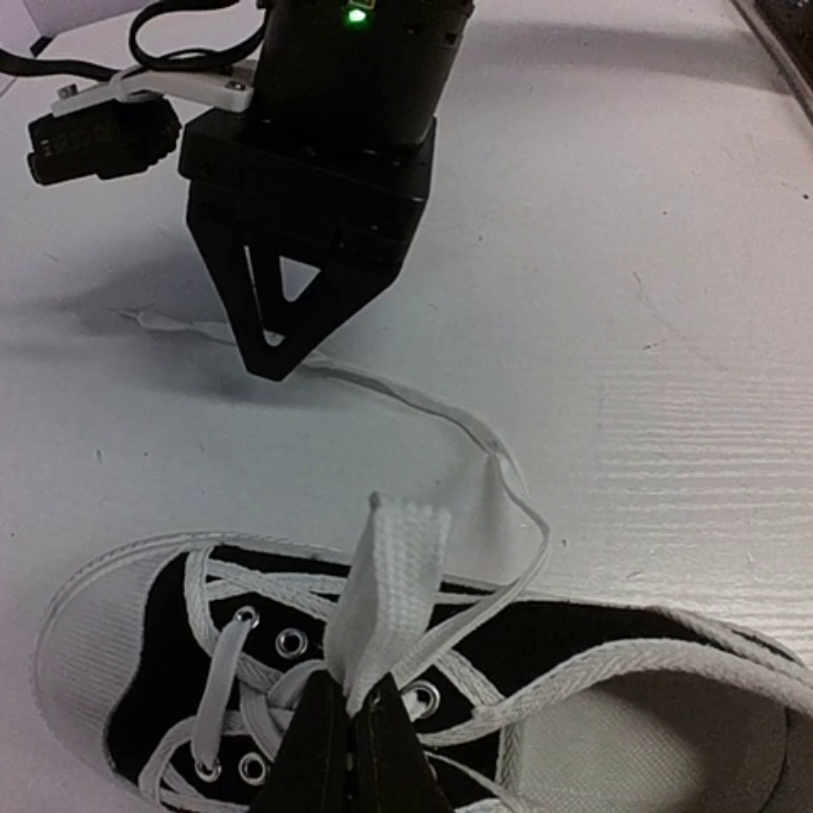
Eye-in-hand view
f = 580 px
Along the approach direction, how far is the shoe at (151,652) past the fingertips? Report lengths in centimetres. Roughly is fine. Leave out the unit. 4
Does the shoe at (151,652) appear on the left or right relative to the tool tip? left
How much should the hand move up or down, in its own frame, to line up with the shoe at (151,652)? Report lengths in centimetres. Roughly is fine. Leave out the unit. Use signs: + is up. -5
